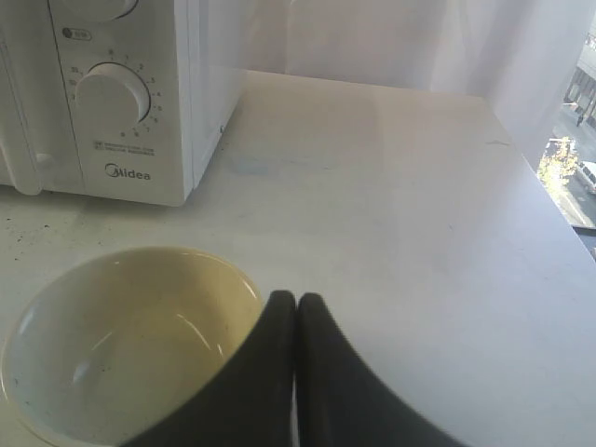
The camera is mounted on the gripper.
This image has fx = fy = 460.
Q: Estimate the distance from the camera to the bowl located at (122, 340).
A: It's 27.6 cm away.
Q: Given the surface at (175, 23) and the surface at (482, 102), return the one closer to the camera.
A: The surface at (175, 23).
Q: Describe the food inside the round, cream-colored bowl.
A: There's no food; the bowl is empty.
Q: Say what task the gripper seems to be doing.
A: It seems to be reaching for or handling the bowl near the microwave, though the exact task isn't clear.
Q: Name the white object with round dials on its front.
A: It looks like a microwave oven.
